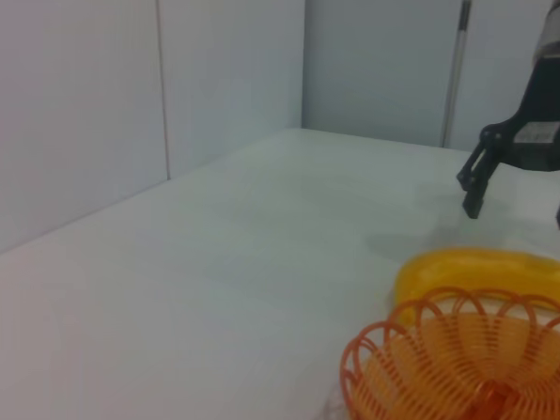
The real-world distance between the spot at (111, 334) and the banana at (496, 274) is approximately 28.5 cm.
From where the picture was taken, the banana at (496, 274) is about 43.8 cm away.
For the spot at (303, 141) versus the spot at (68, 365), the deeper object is the spot at (303, 141).
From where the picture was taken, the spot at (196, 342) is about 38.4 cm away.
